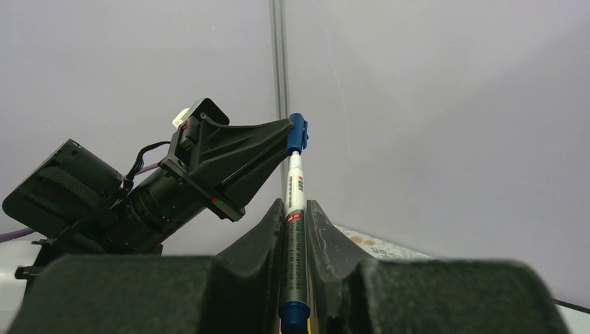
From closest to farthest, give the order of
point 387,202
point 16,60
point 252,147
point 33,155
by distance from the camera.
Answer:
point 252,147
point 16,60
point 33,155
point 387,202

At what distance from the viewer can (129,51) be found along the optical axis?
0.590 meters

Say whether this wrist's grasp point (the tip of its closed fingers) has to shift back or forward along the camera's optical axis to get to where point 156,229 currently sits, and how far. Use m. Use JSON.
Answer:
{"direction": "forward", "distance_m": 0.126}

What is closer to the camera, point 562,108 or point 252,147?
point 252,147

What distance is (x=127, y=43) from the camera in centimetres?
58.5

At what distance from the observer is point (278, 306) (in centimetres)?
9.7

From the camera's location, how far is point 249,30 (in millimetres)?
811

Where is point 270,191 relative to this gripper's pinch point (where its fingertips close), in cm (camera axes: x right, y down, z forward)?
(-8.7, 5.1, 83.0)

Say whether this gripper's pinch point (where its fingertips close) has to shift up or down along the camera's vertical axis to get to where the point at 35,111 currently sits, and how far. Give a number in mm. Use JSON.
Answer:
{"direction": "up", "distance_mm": 116}

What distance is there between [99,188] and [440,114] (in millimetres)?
657

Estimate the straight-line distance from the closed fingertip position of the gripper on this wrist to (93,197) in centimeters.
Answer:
19.8

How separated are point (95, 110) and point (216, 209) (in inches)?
18.22

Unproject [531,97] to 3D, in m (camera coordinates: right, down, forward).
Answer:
(0.441, -0.139, 0.562)

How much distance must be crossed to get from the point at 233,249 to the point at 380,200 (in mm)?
787

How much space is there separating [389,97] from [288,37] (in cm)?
36.0

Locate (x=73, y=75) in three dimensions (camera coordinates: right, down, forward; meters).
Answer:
(-0.398, -0.168, 0.527)

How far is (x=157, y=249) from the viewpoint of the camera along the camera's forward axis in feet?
0.986

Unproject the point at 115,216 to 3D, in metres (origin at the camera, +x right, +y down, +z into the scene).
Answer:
(-0.162, 0.041, 0.266)

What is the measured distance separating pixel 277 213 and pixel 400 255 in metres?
0.747

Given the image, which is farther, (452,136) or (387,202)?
(387,202)

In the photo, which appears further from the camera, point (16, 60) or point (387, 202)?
point (387, 202)

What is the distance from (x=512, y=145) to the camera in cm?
60.1

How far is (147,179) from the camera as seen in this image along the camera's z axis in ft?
0.897

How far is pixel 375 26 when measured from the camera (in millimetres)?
712

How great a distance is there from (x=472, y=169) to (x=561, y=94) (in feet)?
0.668

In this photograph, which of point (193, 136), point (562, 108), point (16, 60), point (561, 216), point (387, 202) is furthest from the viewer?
point (387, 202)

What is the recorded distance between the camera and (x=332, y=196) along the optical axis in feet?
3.083
